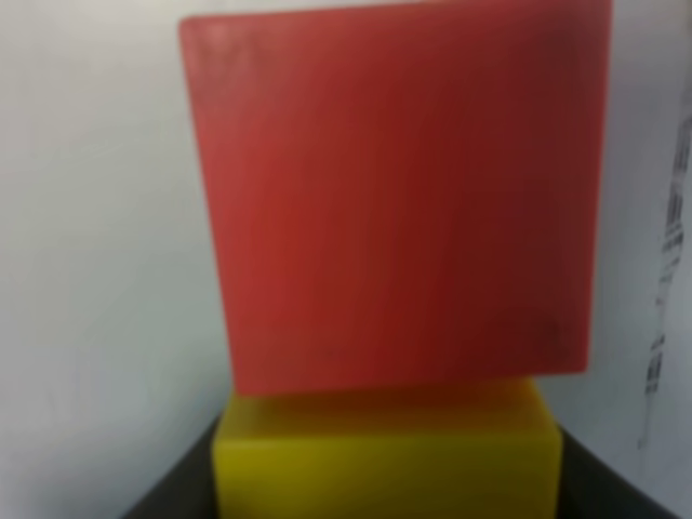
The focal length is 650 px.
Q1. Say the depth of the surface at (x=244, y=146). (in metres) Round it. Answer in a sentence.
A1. The camera sees the surface at (x=244, y=146) at a depth of 0.07 metres.

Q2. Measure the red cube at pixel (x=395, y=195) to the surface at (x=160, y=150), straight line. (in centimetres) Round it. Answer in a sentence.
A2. In the real scene, the red cube at pixel (x=395, y=195) and the surface at (x=160, y=150) are separated by 5 centimetres, point to point.

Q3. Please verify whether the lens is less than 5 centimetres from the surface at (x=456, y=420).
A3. No

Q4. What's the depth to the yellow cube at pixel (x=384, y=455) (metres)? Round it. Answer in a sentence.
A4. From where the picture was taken, the yellow cube at pixel (x=384, y=455) is about 0.09 metres away.

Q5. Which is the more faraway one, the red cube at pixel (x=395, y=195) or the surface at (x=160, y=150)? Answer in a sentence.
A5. Of the red cube at pixel (x=395, y=195) and the surface at (x=160, y=150), the more distant from the viewpoint is the surface at (x=160, y=150).

